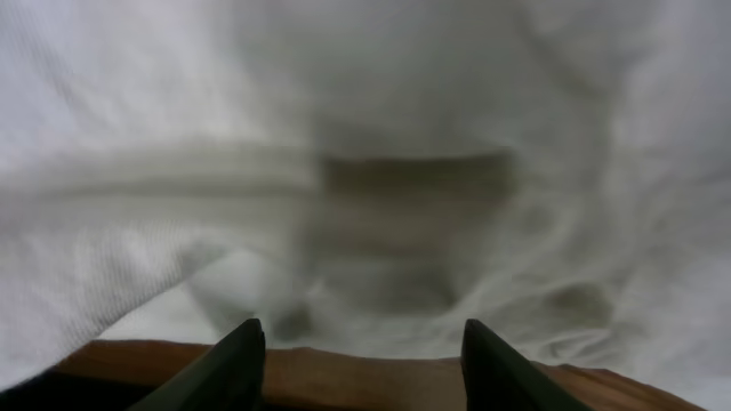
In this image, is the cloth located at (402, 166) less than 30 mm from the tips of the fingers?
No
